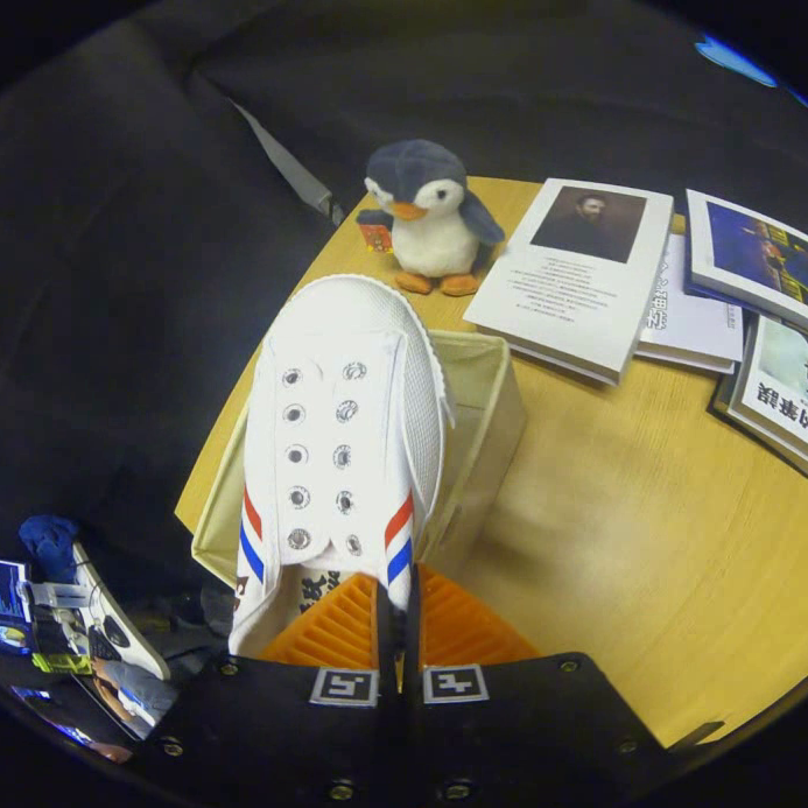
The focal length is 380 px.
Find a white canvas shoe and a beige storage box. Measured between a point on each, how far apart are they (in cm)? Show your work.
White canvas shoe: at (349, 402), depth ≈ 13.4 cm
Beige storage box: at (484, 434), depth ≈ 23.0 cm
Gap across the image ≈ 7.2 cm
Depth gap = 23.0 - 13.4 = 9.6 cm
Distance = √(gap across the image² + depth gap²) = √(7.2² + 9.6²) = 12.0 cm
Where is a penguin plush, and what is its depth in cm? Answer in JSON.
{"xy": [442, 222], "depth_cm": 36.3}
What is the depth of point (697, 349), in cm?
27.6
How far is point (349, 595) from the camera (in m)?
0.115
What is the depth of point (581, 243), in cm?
34.3
